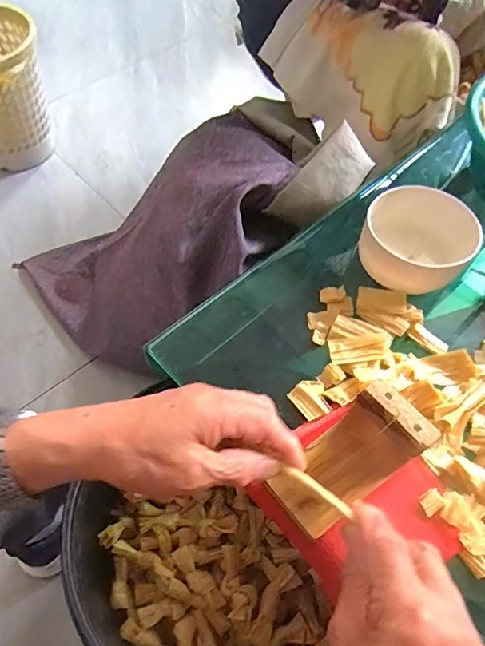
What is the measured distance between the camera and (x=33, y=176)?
44.69 inches

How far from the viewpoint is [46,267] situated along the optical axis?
1.00m

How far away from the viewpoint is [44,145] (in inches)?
47.26

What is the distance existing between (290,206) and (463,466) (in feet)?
1.26

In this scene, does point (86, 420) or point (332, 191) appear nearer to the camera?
point (86, 420)

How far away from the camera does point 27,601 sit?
2.170 feet

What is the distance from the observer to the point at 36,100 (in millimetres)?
1104

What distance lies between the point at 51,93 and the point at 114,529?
4.300ft

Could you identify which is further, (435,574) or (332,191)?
(332,191)

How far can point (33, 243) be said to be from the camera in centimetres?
110.9

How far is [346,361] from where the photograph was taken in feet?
1.45

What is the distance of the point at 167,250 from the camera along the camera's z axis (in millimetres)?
679

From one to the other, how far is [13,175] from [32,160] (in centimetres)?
9.0

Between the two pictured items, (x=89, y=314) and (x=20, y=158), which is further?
(x=20, y=158)

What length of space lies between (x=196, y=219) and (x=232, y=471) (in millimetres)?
462

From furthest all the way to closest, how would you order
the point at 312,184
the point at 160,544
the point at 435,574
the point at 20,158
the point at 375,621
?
the point at 20,158, the point at 312,184, the point at 160,544, the point at 435,574, the point at 375,621

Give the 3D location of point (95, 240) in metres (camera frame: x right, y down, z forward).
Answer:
(-0.332, -0.181, 1.033)

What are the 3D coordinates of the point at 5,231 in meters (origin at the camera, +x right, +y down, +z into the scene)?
(-0.562, -0.214, 1.080)

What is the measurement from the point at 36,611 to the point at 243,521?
43.6 centimetres

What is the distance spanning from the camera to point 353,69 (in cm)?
78.3

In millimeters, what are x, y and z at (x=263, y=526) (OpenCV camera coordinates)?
(23, 226, 486)

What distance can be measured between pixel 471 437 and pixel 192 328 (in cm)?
28.3

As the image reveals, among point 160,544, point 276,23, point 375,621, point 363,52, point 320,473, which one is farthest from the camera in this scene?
point 276,23
